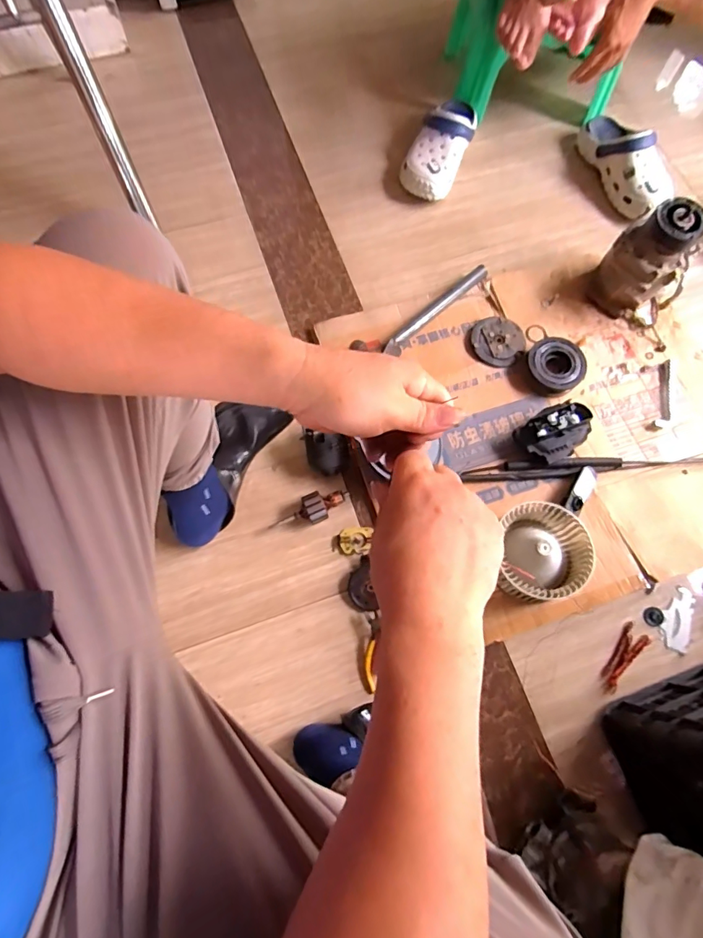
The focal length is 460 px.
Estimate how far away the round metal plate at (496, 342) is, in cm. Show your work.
Opposite edges: (467, 342), (526, 342)
Real size ≈ 11.2 cm
Size in pixels = 526 - 467 = 59 px
Distance = focal length * real size / size in pixels = 460 * 11.2 / 59 = 87.3 cm
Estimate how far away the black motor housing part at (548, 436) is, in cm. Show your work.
Opposite edges: (526, 454), (589, 409)
Real size ≈ 13.2 cm
Size in pixels = sqrt((589 - 526)^2 + (454 - 409)^2) = 77 px
Distance = focal length * real size / size in pixels = 460 * 13.2 / 77 = 78.9 cm
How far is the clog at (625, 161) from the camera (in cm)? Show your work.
Opposite edges: (598, 116), (655, 208)
Real size ≈ 23.8 cm
Size in pixels = sqrt((655 - 598)^2 + (208 - 116)^2) = 108 px
Distance = focal length * real size / size in pixels = 460 * 23.8 / 108 = 101.4 cm
